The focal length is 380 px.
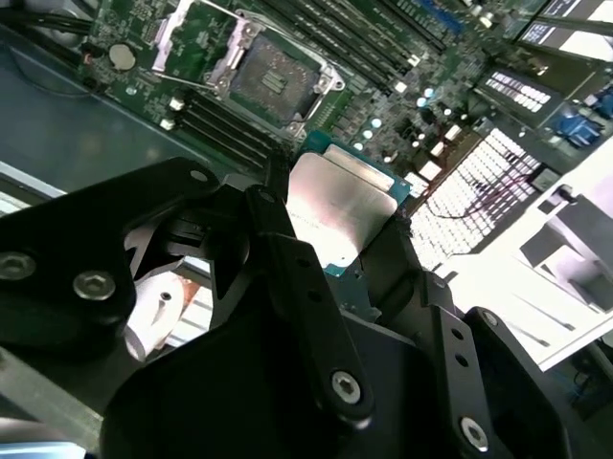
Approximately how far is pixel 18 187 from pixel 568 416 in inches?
10.11

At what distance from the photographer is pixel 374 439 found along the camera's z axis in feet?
0.200

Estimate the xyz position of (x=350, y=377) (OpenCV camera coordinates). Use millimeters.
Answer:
(8, 25, 64)

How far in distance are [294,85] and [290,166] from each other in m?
0.205

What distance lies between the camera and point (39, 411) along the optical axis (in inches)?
2.29

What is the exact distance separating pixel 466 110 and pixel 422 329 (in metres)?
0.287

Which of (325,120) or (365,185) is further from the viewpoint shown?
(325,120)

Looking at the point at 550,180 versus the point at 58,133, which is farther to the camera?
the point at 58,133

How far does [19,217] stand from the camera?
0.069 metres

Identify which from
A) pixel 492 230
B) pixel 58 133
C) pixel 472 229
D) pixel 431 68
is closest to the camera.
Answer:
pixel 492 230

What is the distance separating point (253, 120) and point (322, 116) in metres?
0.061

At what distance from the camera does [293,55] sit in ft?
1.007

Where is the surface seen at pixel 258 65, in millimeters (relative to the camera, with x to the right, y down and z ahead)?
(-38, -133, 310)

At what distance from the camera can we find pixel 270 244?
87mm

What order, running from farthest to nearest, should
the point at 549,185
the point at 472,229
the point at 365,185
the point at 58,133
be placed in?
the point at 58,133
the point at 472,229
the point at 549,185
the point at 365,185

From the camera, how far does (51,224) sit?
0.071m

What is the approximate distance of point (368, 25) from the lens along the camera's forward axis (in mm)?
294

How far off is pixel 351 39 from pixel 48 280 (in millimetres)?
298

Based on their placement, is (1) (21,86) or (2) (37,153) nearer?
(1) (21,86)

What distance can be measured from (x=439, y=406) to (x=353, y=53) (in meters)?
0.290

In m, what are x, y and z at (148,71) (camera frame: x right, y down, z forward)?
(-0.130, -0.131, 0.315)

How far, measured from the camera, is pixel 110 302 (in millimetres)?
63

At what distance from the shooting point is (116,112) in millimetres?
329
